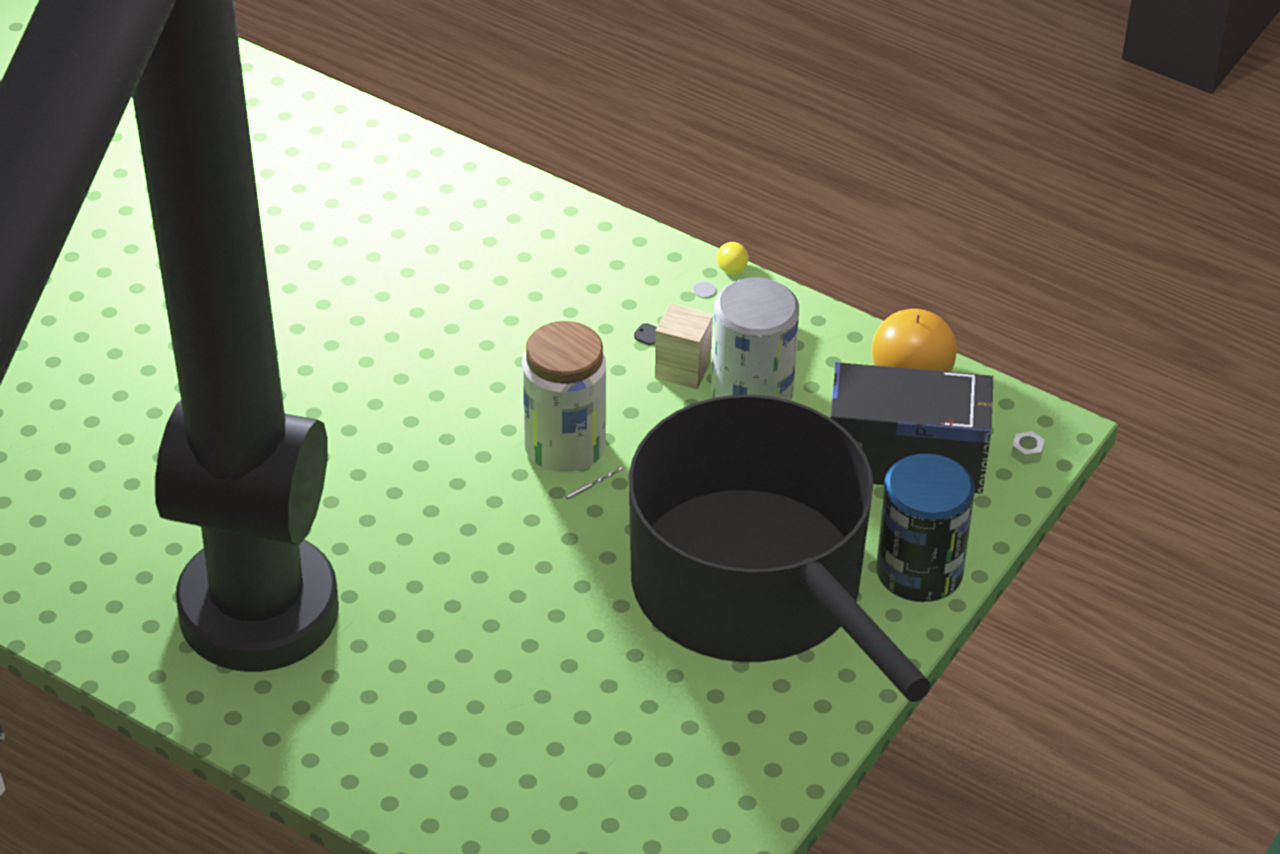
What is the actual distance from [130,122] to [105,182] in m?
0.091

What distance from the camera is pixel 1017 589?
11.145 ft

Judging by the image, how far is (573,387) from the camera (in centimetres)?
253.7

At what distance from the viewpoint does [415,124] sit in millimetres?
2942

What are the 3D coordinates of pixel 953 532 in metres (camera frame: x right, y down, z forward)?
(0.256, 0.086, 2.455)

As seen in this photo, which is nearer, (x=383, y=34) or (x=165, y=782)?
(x=165, y=782)

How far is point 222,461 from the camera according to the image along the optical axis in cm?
230.8

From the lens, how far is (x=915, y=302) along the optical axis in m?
3.729

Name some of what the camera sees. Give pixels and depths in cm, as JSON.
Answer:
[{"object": "jar", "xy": [564, 396], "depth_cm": 254.0}, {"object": "block", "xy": [683, 346], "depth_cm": 265.7}]

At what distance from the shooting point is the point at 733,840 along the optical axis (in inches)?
92.07

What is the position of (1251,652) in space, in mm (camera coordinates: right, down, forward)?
(680, 251, 3336)

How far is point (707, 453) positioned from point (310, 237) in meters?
0.496

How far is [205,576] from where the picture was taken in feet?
8.127

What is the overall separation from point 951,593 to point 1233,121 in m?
1.653

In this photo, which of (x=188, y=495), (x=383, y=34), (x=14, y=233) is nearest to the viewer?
(x=14, y=233)

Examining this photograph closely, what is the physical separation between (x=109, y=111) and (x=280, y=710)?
0.687 metres

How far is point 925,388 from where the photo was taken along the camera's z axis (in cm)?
258.0

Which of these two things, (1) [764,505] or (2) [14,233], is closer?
(2) [14,233]
